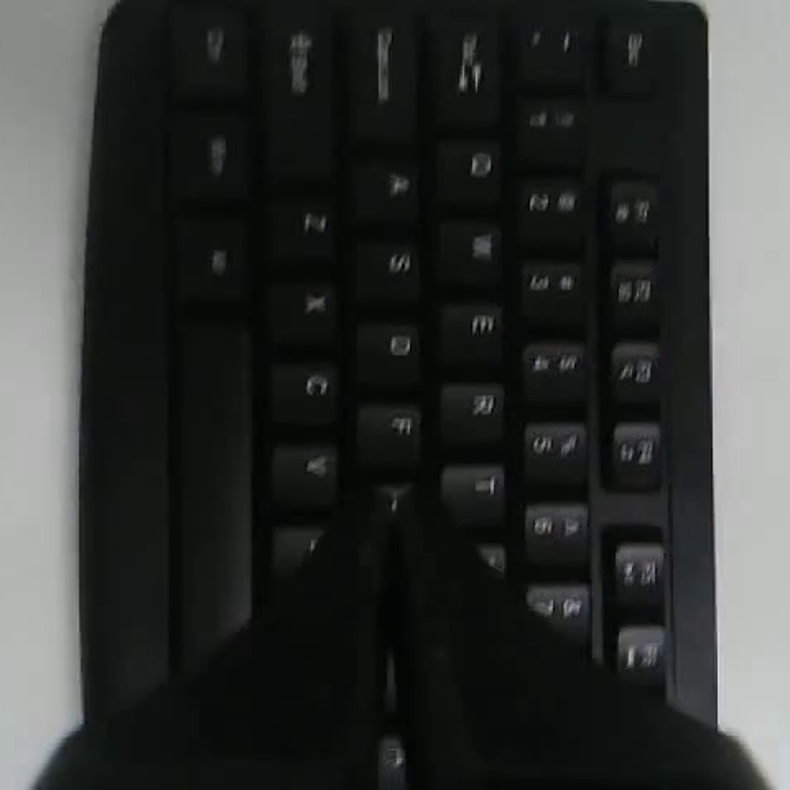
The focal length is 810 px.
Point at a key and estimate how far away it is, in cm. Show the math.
Position in the image: (209, 144)
Endpoints: (209, 116), (209, 199)
Span in the image = 199 - 116 = 83 px
Real span: about 1.9 cm
Distance = focal length * real span / span in the image = 810 * 1.9 / 83 = 18.5 cm
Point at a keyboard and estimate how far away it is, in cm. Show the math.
Position in the image: (400, 231)
Endpoints: (84, 360), (708, 360)
Span in the image = 708 - 84 = 624 px
Real span: about 14.4 cm
Distance = focal length * real span / span in the image = 810 * 14.4 / 624 = 18.7 cm
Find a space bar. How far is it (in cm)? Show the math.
Position in the image: (213, 547)
Endpoints: (179, 496), (251, 496)
Span in the image = 251 - 179 = 72 px
Real span: about 1.6 cm
Distance = focal length * real span / span in the image = 810 * 1.6 / 72 = 18.0 cm
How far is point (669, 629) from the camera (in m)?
0.187
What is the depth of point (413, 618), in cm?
8.2
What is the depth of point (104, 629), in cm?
18.2
